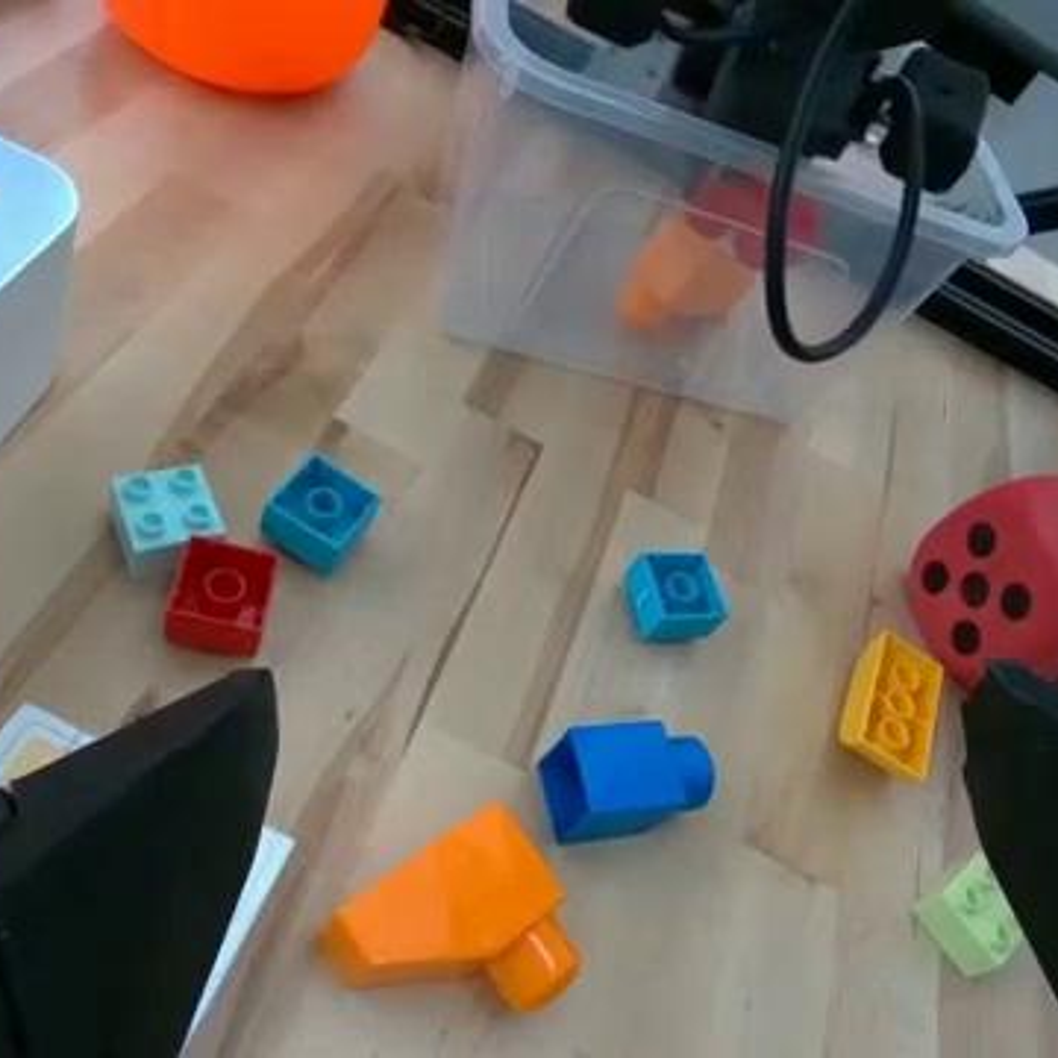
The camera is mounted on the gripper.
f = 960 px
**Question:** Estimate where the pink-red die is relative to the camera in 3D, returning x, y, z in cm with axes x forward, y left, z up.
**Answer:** (40.8, -22.0, -1.9)

